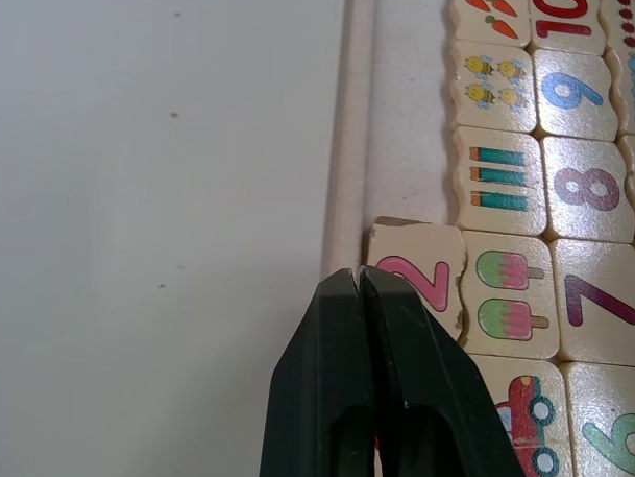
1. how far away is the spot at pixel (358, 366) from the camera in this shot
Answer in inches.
2.5 in
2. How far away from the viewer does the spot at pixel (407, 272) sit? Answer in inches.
4.6 in
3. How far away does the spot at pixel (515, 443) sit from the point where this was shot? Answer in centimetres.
10.3 cm
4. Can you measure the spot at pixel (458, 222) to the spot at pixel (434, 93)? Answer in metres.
0.048 m
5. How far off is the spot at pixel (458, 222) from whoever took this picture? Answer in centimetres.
12.2 cm
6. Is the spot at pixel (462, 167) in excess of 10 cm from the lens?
Yep
